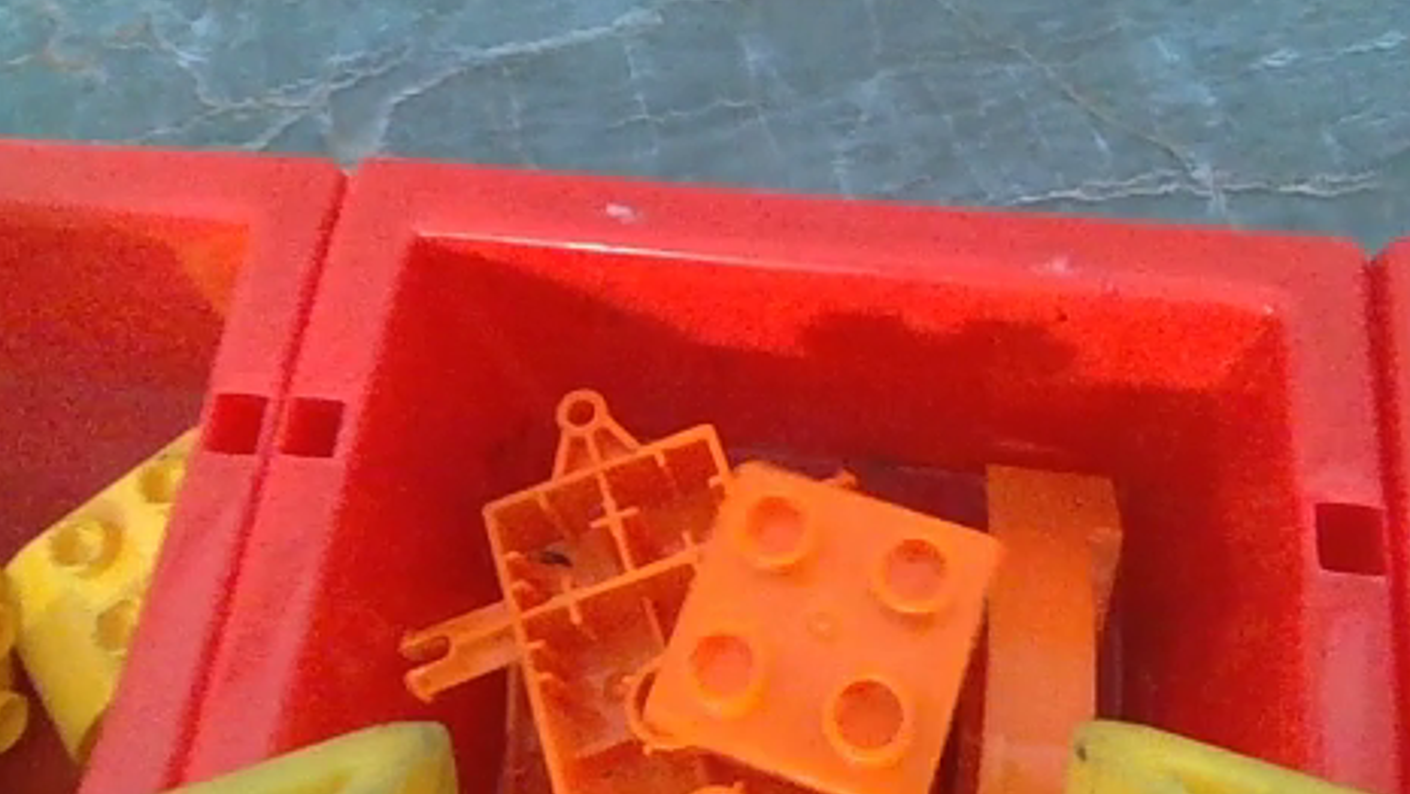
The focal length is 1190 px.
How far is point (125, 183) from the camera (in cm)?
14.8
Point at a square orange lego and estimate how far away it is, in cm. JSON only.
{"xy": [817, 656], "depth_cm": 13.1}
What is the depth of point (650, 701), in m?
0.131
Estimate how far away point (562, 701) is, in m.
0.142
